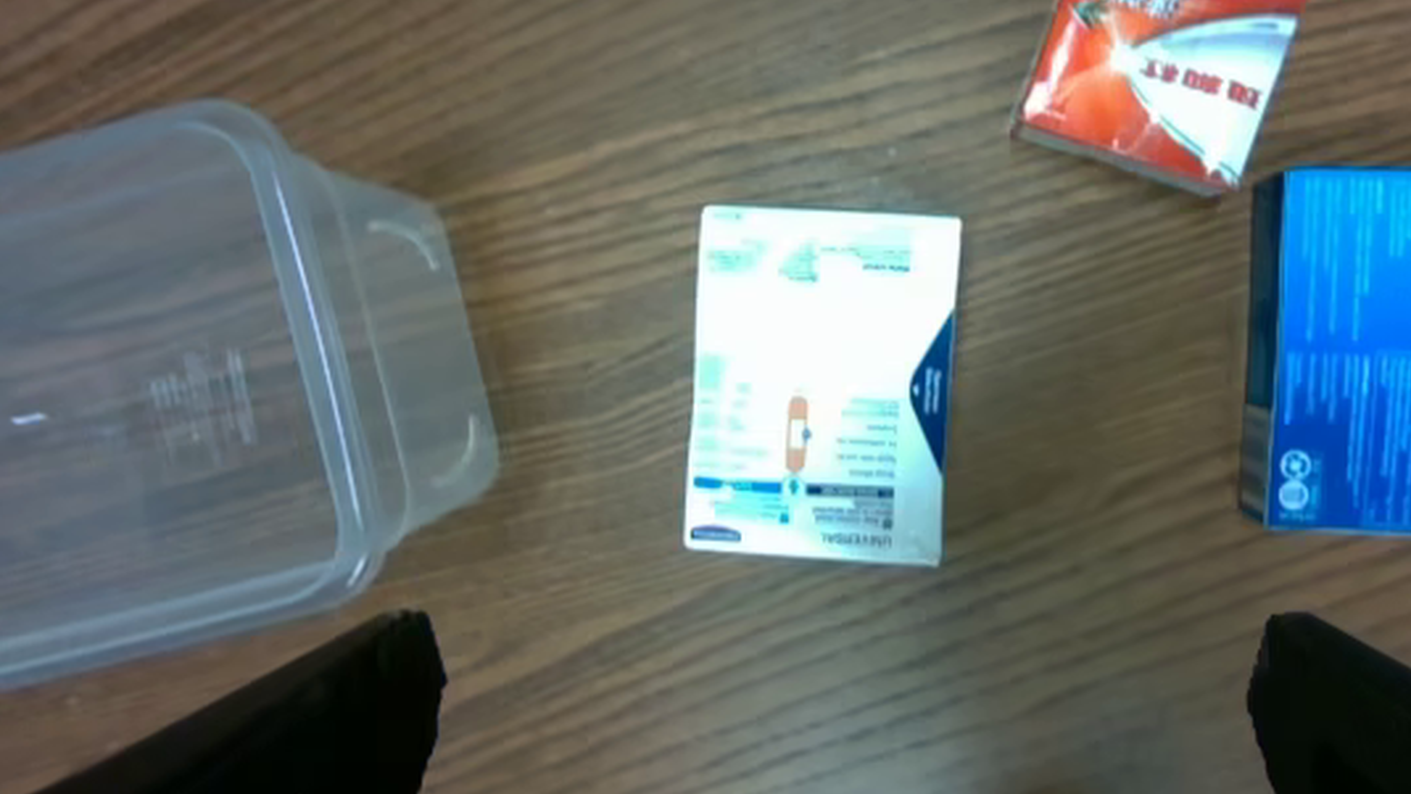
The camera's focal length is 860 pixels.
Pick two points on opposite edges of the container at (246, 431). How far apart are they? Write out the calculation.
Real size: about 13.5 cm
Edges: (138, 118), (262, 623)
Size in pixels = sqrt((262 - 138)^2 + (623 - 118)^2) = 520 px
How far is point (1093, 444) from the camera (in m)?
0.29
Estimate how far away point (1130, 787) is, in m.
0.30
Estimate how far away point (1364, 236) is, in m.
0.26
